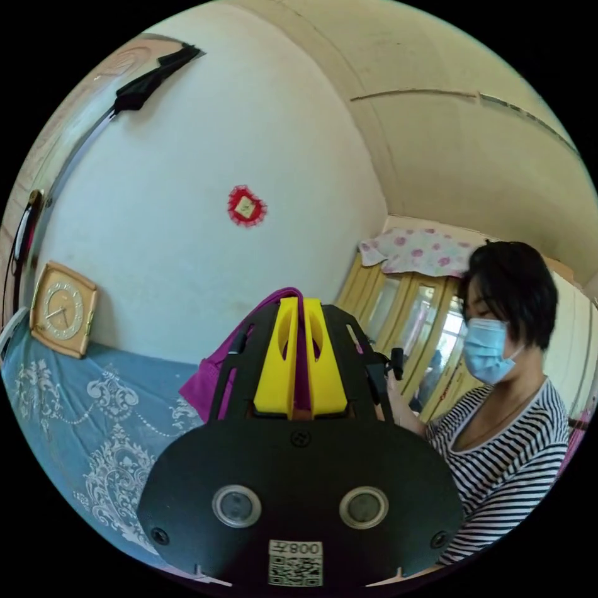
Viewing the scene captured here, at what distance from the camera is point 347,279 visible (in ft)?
8.307

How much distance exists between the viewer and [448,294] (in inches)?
65.05

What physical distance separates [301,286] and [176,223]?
4.216ft

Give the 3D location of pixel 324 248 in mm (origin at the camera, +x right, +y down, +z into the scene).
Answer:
(285, -561, 1921)

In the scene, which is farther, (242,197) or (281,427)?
(242,197)

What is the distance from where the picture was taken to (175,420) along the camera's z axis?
2.062 ft

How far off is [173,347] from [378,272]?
2.444m

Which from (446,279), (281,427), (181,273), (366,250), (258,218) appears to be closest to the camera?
(281,427)

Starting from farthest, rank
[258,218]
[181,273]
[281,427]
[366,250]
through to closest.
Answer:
[366,250] → [258,218] → [181,273] → [281,427]

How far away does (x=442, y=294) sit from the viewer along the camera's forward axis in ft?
5.578

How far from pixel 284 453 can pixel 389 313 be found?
2350 mm

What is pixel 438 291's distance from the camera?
174.5cm

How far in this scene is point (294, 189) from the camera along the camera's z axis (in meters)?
1.356

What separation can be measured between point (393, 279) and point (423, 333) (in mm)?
816

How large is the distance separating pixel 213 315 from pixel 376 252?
2186 millimetres

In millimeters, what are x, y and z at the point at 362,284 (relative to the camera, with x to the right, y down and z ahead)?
(889, -202, 2358)

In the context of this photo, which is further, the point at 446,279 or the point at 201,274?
the point at 446,279

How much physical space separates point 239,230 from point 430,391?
98.45 inches

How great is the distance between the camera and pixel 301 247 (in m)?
1.670

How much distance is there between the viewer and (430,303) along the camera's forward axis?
1790 mm

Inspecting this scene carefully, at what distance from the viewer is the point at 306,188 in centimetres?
144.3

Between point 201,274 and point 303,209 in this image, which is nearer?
point 201,274

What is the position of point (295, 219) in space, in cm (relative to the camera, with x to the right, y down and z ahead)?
(-3.1, -71.2, 149.1)
